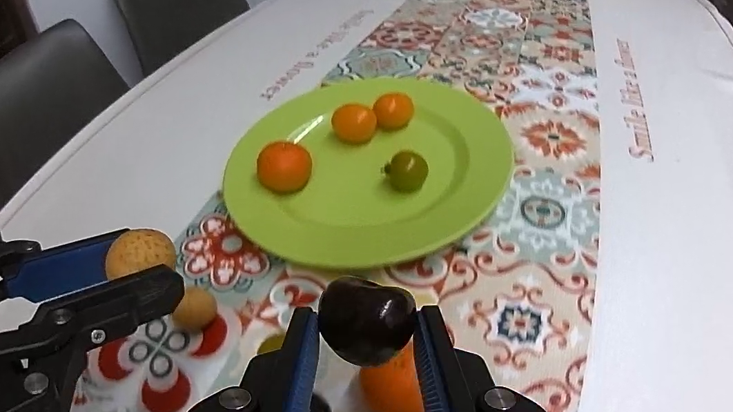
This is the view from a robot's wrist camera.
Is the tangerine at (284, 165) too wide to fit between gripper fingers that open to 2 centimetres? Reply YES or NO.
YES.
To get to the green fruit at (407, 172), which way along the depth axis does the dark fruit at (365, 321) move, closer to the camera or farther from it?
Farther.
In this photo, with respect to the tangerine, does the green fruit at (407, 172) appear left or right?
Right.
